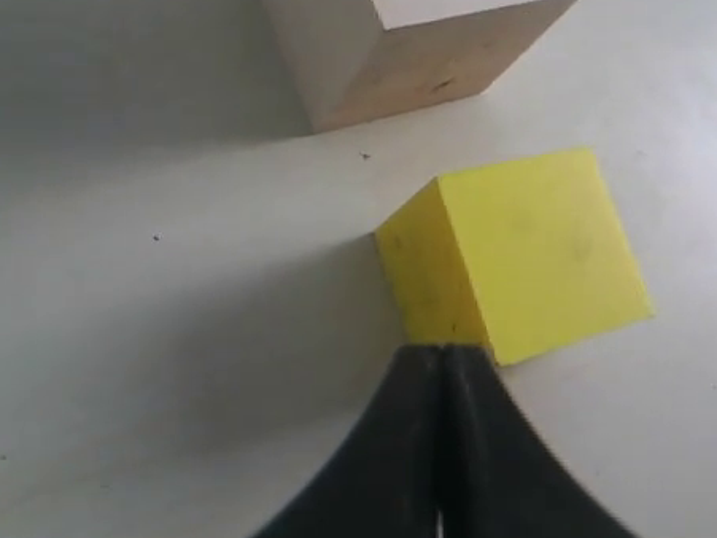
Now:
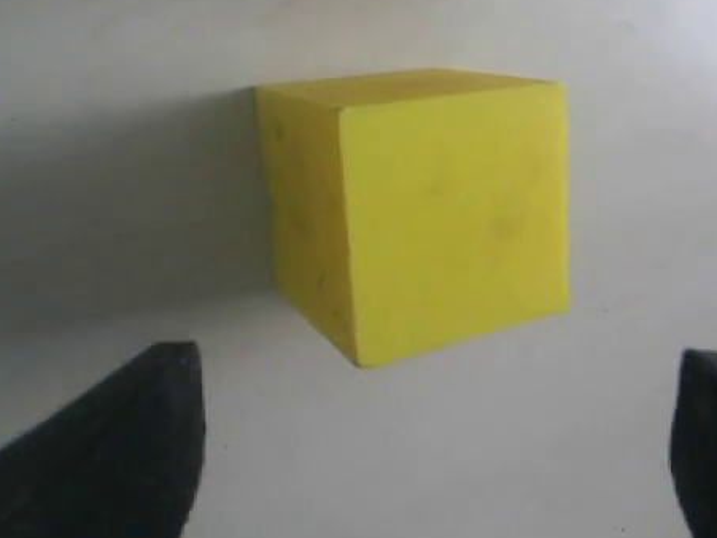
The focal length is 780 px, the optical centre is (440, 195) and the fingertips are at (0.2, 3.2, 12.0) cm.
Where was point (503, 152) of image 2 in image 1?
[561, 195]
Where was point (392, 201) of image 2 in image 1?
[491, 235]
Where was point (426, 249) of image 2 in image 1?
[525, 270]
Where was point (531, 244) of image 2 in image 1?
[606, 263]
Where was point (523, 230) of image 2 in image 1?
[594, 252]
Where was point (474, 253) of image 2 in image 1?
[563, 272]
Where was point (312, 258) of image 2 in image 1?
[443, 318]
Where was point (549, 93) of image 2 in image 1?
[581, 150]
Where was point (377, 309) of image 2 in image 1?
[501, 317]
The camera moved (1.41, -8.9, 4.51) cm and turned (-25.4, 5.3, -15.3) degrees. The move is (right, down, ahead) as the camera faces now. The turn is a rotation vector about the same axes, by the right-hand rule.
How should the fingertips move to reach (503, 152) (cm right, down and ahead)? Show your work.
Same point in image 1: (561, 195)
Lens distortion: small
With the camera's turn undone = (561, 195) rotated by (25.4, -5.3, 15.3) degrees = (540, -142)
Disparity in y = -142 - 152 = -294 px
Pixels from centre = -142 - 195 = -337 px
Depth = (focal length · move down - pixels from centre · move ahead) / disparity = (780 · (-8.9) - (-337) · 4.51) / (-294) = (-6942 - (-1519.87)) / (-294) = -5422.13 / (-294) = 18.4 cm
Right of the camera = (x - centre x) · depth / focal length = (503 - 440) · 18.4 / 780 = 1.5 cm
Down from the camera = (y - centre y) · depth / focal length = (152 - 195) · 18.4 / 780 = -1.0 cm
From the fingertips = (right, down, depth) - fingertips = (1.5, -1.0, 18.4) - (0.2, 3.2, 12.0) = (1.3, -4.2, 6.4) cm
Is that point where the fingertips would close? no
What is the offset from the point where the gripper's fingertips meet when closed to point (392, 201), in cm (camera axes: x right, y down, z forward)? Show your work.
Same point in image 1: (491, 235)
Lens distortion: small
With the camera's turn undone = (491, 235) rotated by (25.4, -5.3, 15.3) degrees = (455, -120)
Disparity in y = -120 - 201 = -321 px
Pixels from centre = -120 - 195 = -315 px
Depth = (focal length · move down - pixels from centre · move ahead) / disparity = (780 · (-8.9) - (-315) · 4.51) / (-321) = (-6942 - (-1420.65)) / (-321) = -5521.35 / (-321) = 17.2 cm
Right of the camera = (x - centre x) · depth / focal length = (392 - 440) · 17.2 / 780 = -1.1 cm
Down from the camera = (y - centre y) · depth / focal length = (201 - 195) · 17.2 / 780 = 0.1 cm
From the fingertips = (right, down, depth) - fingertips = (-1.1, 0.1, 17.2) - (0.2, 3.2, 12.0) = (-1.3, -3.1, 5.2) cm
Is that point where the fingertips would close? no
